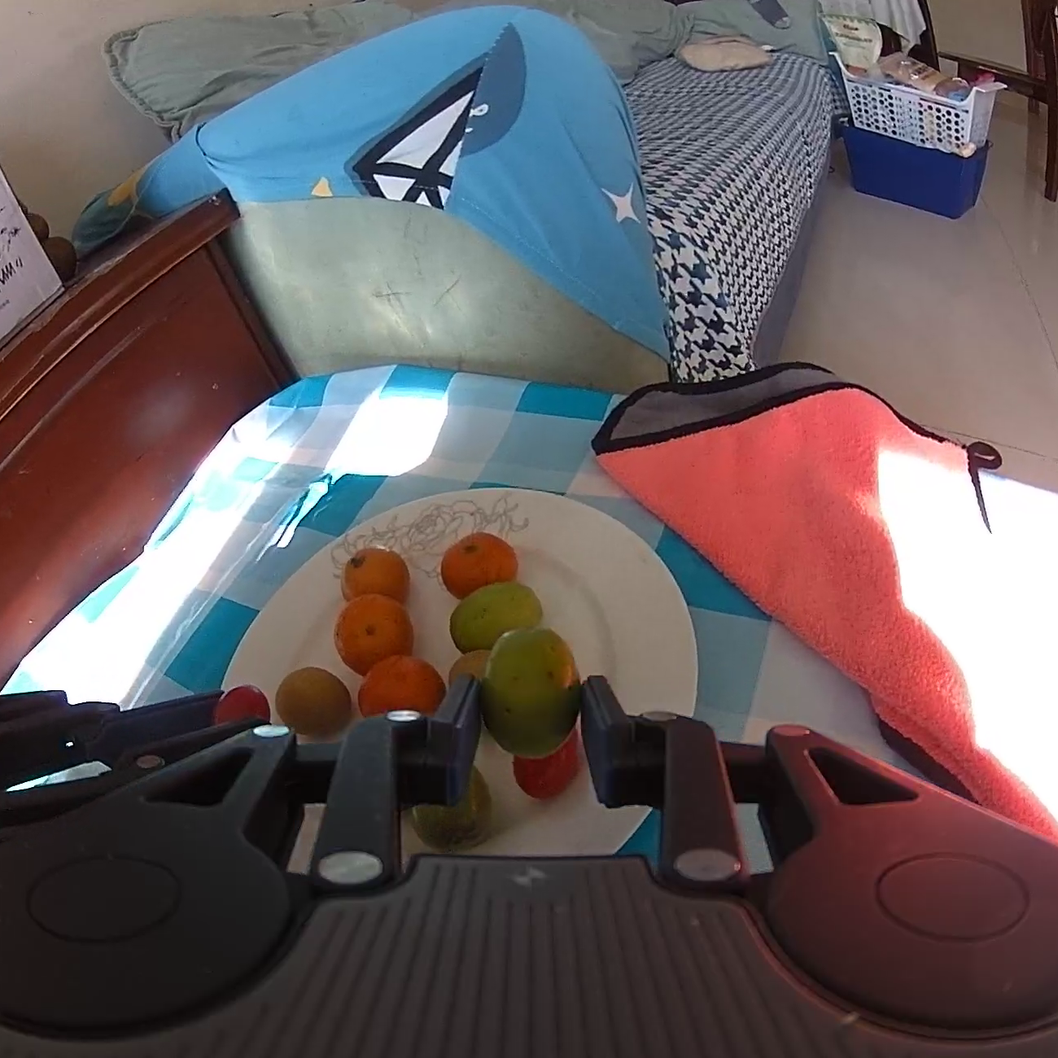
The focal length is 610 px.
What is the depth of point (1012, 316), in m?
0.823
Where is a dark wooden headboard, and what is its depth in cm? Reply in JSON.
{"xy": [48, 456], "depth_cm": 30.3}
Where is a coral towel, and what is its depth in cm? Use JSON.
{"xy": [845, 530], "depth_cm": 21.6}
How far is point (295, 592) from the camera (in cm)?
28.4
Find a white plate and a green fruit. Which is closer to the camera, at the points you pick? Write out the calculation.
White plate: at (634, 587), depth ≈ 23.7 cm
Green fruit: at (530, 690), depth ≈ 13.7 cm
Comparison: 13.7 < 23.7
Closer to the camera: green fruit
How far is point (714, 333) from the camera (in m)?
0.418
